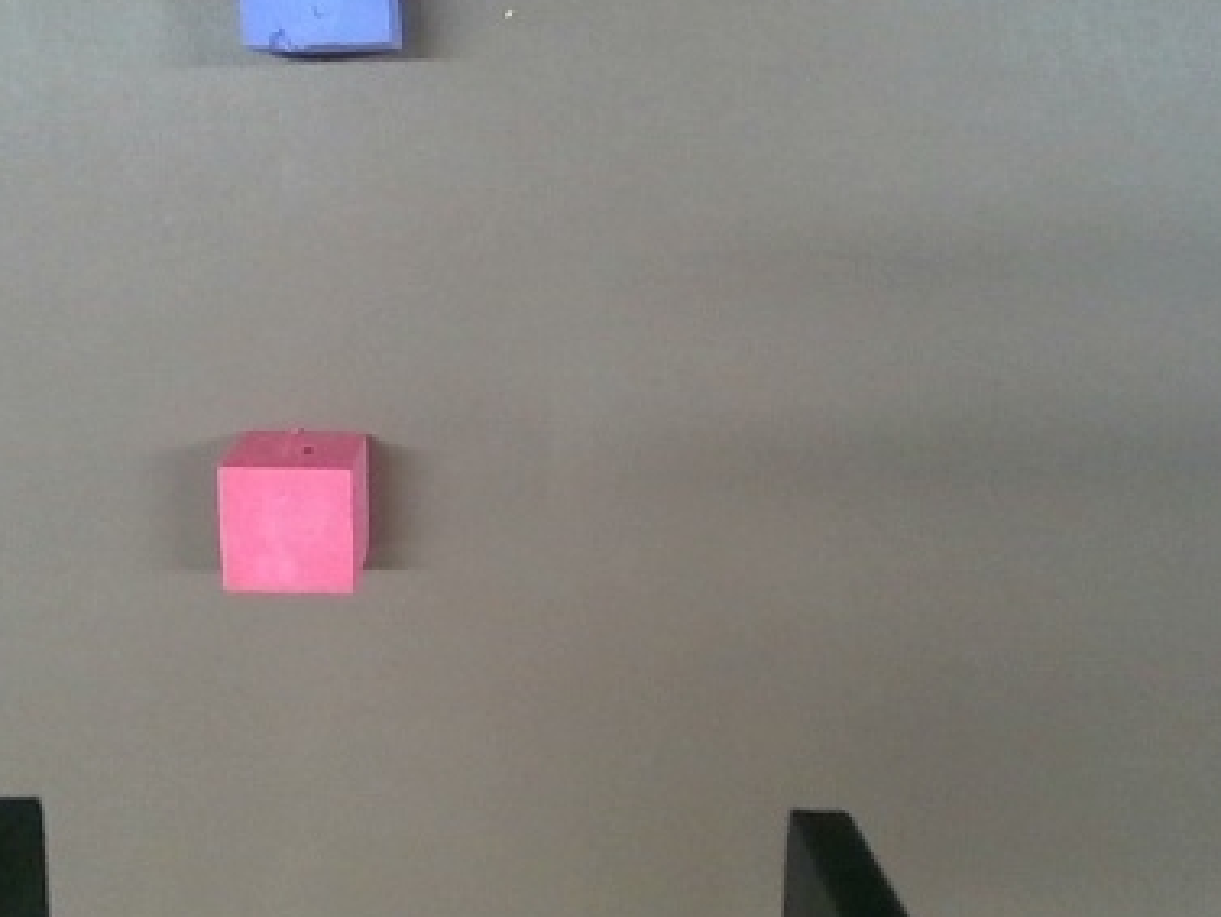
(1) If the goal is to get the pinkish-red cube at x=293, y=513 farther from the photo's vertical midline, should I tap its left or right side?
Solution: right
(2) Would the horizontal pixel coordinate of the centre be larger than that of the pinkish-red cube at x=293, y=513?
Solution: yes
